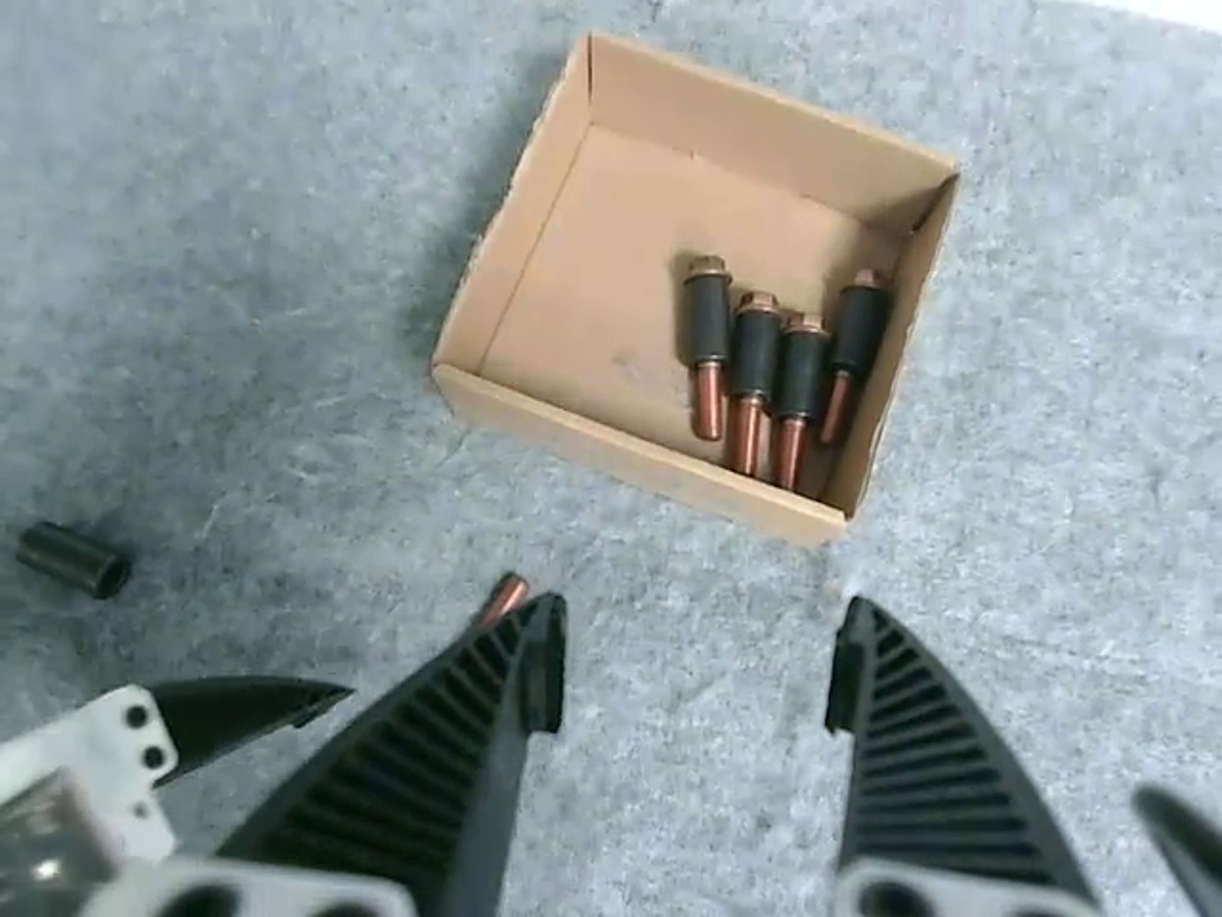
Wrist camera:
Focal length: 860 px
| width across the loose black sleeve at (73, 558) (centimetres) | 1.9 |
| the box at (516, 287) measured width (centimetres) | 15.8 |
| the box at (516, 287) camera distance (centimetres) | 35.8 |
